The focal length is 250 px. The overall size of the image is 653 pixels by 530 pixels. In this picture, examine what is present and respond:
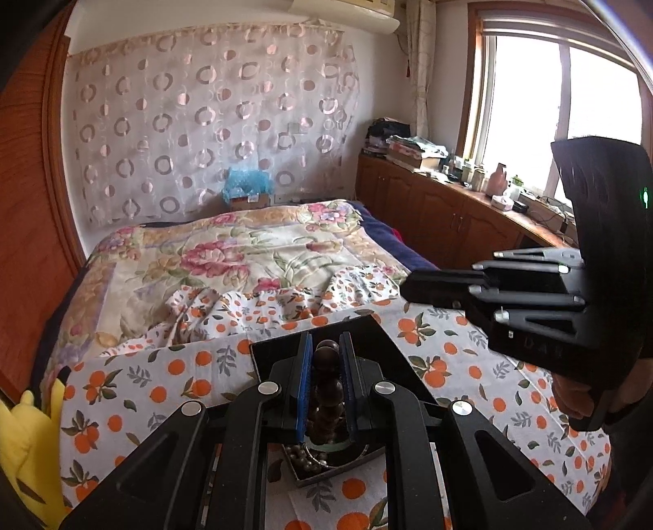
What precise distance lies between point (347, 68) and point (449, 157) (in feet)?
3.561

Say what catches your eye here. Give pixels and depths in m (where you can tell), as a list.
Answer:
- floral quilt (253, 249): 0.997 m
- orange-print cotton sheet (449, 351): 0.290 m
- bracelet (327, 383)

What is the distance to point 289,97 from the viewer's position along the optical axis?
4.938 ft

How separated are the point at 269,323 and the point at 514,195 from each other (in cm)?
157.0

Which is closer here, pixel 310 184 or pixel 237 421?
pixel 237 421

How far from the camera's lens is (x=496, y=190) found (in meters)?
1.196

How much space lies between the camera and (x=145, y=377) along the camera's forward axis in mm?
212

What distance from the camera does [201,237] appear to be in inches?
40.91

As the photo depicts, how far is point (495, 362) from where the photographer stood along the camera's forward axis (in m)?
0.274

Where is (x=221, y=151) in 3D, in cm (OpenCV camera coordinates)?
(-76.7, -92.6, 157.2)

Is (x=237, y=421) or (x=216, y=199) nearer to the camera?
(x=237, y=421)

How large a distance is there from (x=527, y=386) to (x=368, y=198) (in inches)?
79.31

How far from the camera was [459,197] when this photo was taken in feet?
4.144

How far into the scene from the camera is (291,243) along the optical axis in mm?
1050

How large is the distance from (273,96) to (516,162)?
181.4 cm

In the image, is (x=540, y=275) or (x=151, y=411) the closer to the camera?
(x=540, y=275)

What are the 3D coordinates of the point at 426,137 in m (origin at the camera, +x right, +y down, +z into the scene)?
(0.833, -1.161, 1.724)

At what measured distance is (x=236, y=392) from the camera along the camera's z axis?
22.3cm
